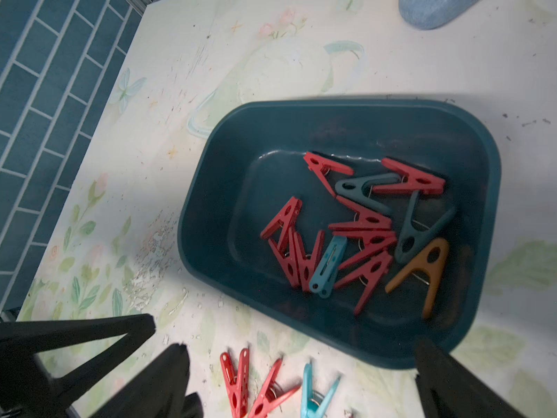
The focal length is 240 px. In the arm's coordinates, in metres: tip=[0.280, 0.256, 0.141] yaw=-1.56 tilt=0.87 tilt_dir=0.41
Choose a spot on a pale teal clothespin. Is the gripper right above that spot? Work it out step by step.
Pale teal clothespin: pixel (308, 404)
Spot straight below the gripper: (351, 325)
Error right in the picture ≈ -0.045 m
Error up in the picture ≈ -0.061 m
Picture right, in the arm's axes = (cos(yaw), sin(yaw)) = (cos(-1.56), sin(-1.56)) = (0.011, -1.000)
Picture up, in the arm's axes = (-sin(yaw), cos(yaw)) = (1.000, 0.011)
Move = error right × picture right + error up × picture up = -0.045 × (0.011, -1.000) + (-0.061) × (1.000, 0.011) = (-0.061, 0.044) m
Goal = tip + move = (0.280, 0.256) + (-0.061, 0.044) = (0.219, 0.300) m
Distance to move = √((-0.061)² + 0.044²) = 0.075 m
Lined up (within 0.02 m)? 0.075 ≥ 0.02, so no
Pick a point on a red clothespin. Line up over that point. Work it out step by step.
Red clothespin: pixel (320, 164)
Spot straight below the gripper: (351, 325)
Error right in the picture ≈ -0.023 m
Error up in the picture ≈ 0.145 m
Picture right, in the arm's axes = (cos(yaw), sin(yaw)) = (cos(-1.56), sin(-1.56)) = (0.011, -1.000)
Picture up, in the arm's axes = (-sin(yaw), cos(yaw)) = (1.000, 0.011)
Move = error right × picture right + error up × picture up = -0.023 × (0.011, -1.000) + 0.145 × (1.000, 0.011) = (0.145, 0.025) m
Goal = tip + move = (0.280, 0.256) + (0.145, 0.025) = (0.425, 0.281) m
Distance to move = √(0.145² + 0.025²) = 0.147 m
Already lined up (within 0.02 m)? 0.147 ≥ 0.02, so no
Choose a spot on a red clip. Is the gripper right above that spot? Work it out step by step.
Red clip: pixel (422, 182)
Spot straight below the gripper: (351, 325)
Error right in the picture ≈ 0.067 m
Error up in the picture ≈ 0.111 m
Picture right, in the arm's axes = (cos(yaw), sin(yaw)) = (cos(-1.56), sin(-1.56)) = (0.011, -1.000)
Picture up, in the arm's axes = (-sin(yaw), cos(yaw)) = (1.000, 0.011)
Move = error right × picture right + error up × picture up = 0.067 × (0.011, -1.000) + 0.111 × (1.000, 0.011) = (0.112, -0.066) m
Goal = tip + move = (0.280, 0.256) + (0.112, -0.066) = (0.392, 0.190) m
Distance to move = √(0.112² + (-0.066)²) = 0.130 m
Lined up (within 0.02 m)? 0.130 ≥ 0.02, so no
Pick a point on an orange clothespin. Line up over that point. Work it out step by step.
Orange clothespin: pixel (429, 262)
Spot straight below the gripper: (351, 325)
Error right in the picture ≈ 0.063 m
Error up in the picture ≈ 0.046 m
Picture right, in the arm's axes = (cos(yaw), sin(yaw)) = (cos(-1.56), sin(-1.56)) = (0.011, -1.000)
Picture up, in the arm's axes = (-sin(yaw), cos(yaw)) = (1.000, 0.011)
Move = error right × picture right + error up × picture up = 0.063 × (0.011, -1.000) + 0.046 × (1.000, 0.011) = (0.047, -0.062) m
Goal = tip + move = (0.280, 0.256) + (0.047, -0.062) = (0.327, 0.194) m
Distance to move = √(0.047² + (-0.062)²) = 0.078 m
Already lined up (within 0.02 m)? 0.078 ≥ 0.02, so no
